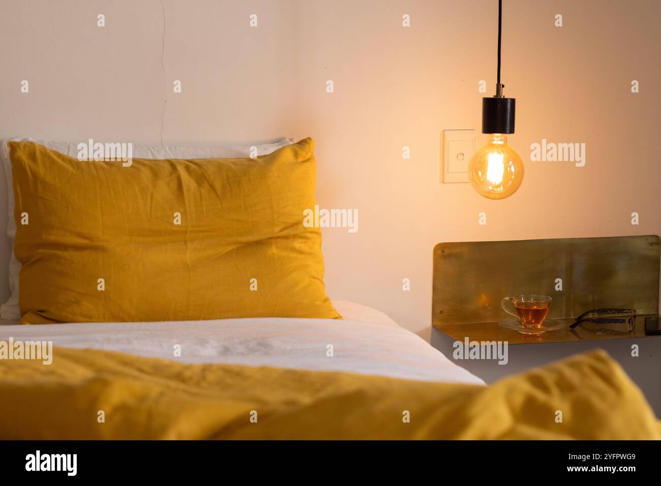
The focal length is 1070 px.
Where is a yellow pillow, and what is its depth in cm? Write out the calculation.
Pixel: (167, 238)
Edge pixels: (17, 233), (321, 241)
Size in the image = √((321 - 17)² + (241 - 233)²) = 304 px
Actual size ≈ 56.0 cm
Depth = focal length · actual size / size in the image = 1070 · 56.0 / 304 = 197.1 cm
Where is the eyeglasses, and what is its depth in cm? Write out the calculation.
Pixel: (607, 319)
Edge pixels: (576, 318), (635, 318)
Size in the image = 635 - 576 = 59 px
Actual size ≈ 12.7 cm
Depth = focal length · actual size / size in the image = 1070 · 12.7 / 59 = 230.3 cm
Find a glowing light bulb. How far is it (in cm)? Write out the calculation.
Pixel: (496, 168)
Edge pixels: (495, 199), (497, 133)
Size in the image = √((497 - 495)² + (199 - 133)²) = 66 px
Actual size ≈ 13.3 cm
Depth = focal length · actual size / size in the image = 1070 · 13.3 / 66 = 215.6 cm
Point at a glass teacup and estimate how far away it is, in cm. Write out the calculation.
Pixel: (529, 308)
Edge pixels: (500, 304), (548, 311)
Size in the image = √((548 - 500)² + (311 - 304)²) = 49 px
Actual size ≈ 10.1 cm
Depth = focal length · actual size / size in the image = 1070 · 10.1 / 49 = 220.6 cm
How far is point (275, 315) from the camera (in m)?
1.98
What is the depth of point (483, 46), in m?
2.29
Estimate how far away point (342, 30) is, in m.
2.24
